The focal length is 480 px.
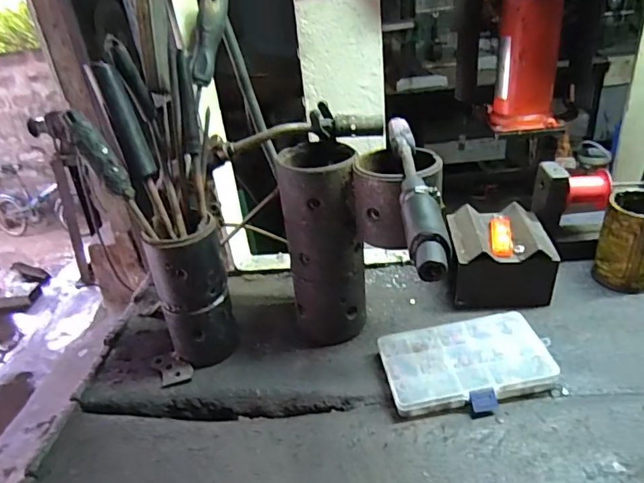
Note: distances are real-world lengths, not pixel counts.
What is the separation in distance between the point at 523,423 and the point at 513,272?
0.621 ft

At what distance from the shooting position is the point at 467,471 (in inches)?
17.54

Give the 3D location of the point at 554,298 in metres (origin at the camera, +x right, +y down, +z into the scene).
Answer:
(0.304, 0.075, 0.629)

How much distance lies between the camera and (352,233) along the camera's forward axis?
53.5 cm

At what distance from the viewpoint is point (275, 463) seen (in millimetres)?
474

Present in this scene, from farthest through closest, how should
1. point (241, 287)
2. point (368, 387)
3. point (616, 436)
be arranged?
point (241, 287) > point (368, 387) > point (616, 436)

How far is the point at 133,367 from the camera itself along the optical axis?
0.61m

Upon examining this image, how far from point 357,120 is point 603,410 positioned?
397 mm

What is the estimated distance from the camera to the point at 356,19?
2.343 feet

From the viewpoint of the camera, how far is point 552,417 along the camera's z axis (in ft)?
1.57

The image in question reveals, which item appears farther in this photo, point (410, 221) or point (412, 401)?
point (412, 401)

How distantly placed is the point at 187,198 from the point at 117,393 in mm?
243

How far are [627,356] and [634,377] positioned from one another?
3.2cm

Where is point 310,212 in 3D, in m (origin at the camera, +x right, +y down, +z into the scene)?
(-0.012, -0.031, 0.512)

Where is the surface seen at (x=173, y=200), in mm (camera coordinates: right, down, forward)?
(-168, -47, 546)

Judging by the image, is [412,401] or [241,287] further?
[241,287]

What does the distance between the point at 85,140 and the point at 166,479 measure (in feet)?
1.13

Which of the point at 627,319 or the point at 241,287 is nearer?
the point at 627,319

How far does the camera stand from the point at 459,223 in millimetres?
657

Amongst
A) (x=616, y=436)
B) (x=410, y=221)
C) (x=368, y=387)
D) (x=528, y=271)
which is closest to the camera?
(x=410, y=221)

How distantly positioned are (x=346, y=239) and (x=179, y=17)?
12.39 inches

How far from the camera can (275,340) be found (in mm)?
616

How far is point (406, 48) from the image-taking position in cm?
273.2
